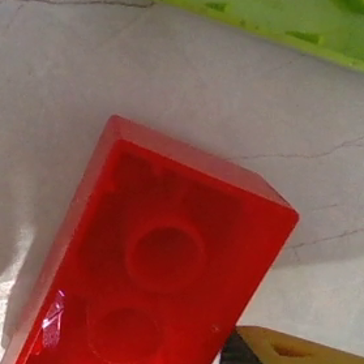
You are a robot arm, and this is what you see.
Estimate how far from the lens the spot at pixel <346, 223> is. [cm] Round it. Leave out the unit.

11

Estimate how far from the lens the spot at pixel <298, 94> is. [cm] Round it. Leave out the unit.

10

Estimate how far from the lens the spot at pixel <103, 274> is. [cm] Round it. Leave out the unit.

9

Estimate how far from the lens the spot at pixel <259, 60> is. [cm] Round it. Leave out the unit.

10

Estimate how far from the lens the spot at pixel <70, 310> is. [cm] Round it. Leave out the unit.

9

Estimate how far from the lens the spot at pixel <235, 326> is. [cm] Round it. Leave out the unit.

9

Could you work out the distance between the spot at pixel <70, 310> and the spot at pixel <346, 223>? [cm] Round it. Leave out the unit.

6

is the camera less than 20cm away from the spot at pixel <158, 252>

Yes

